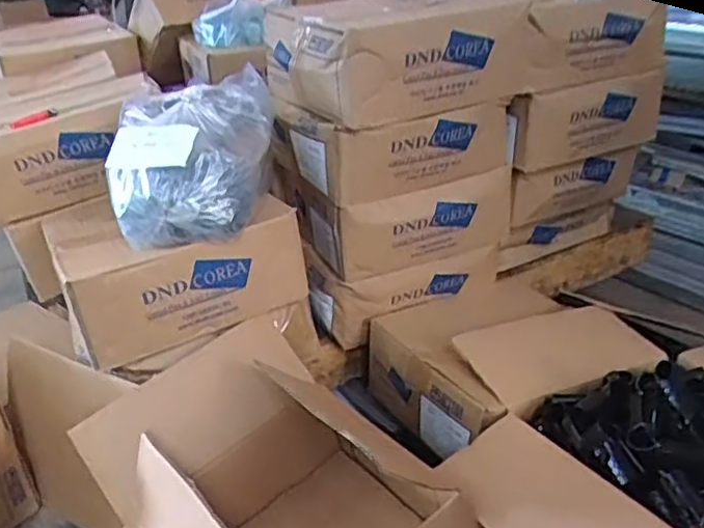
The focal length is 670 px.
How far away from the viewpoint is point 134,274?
2.875 feet

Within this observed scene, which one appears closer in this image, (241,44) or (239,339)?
(239,339)

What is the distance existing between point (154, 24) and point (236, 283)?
3.623 ft

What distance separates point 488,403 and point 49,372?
0.640 m

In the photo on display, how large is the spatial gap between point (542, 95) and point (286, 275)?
483 mm

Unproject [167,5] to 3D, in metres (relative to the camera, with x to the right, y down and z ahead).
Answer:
(-0.580, -0.814, 2.117)

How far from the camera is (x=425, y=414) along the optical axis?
977mm

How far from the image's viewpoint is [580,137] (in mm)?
1073

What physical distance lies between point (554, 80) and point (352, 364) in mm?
565

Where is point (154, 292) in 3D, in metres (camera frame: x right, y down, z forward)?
(-0.265, 0.038, 0.901)

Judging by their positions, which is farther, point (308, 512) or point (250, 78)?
point (250, 78)

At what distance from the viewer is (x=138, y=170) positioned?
88.6cm

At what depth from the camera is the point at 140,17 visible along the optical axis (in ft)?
5.958

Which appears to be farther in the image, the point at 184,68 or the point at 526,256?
the point at 184,68

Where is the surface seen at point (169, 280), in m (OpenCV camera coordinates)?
(-0.246, 0.022, 0.907)

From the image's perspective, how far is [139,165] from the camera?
886mm

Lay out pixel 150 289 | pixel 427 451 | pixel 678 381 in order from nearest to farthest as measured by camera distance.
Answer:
pixel 678 381 < pixel 150 289 < pixel 427 451

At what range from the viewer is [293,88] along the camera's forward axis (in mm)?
1100

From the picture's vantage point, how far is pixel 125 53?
6.179 ft

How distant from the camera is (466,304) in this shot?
1.184 meters

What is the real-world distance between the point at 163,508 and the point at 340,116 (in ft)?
1.924

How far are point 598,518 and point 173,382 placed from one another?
1.862 feet

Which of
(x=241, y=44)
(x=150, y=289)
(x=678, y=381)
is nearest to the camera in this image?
(x=678, y=381)
